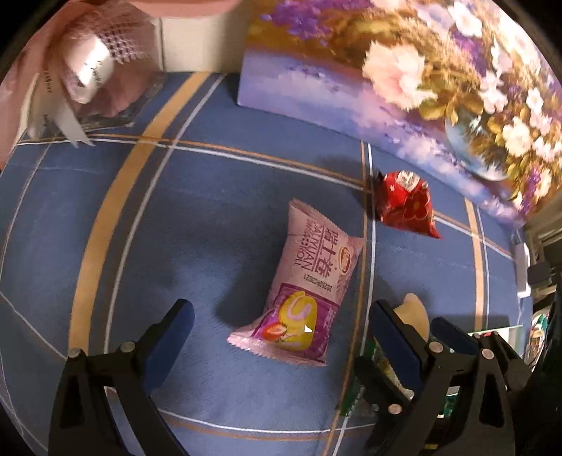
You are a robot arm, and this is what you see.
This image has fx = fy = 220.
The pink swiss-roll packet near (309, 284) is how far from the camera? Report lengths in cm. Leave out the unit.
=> 12.1
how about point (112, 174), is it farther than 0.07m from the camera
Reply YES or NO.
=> YES.
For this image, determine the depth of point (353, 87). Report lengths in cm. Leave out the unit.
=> 16.9
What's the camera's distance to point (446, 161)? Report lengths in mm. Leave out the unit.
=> 209
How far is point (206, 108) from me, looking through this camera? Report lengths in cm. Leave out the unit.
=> 20.0
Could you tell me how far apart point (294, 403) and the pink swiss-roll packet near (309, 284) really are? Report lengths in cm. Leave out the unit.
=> 9.9
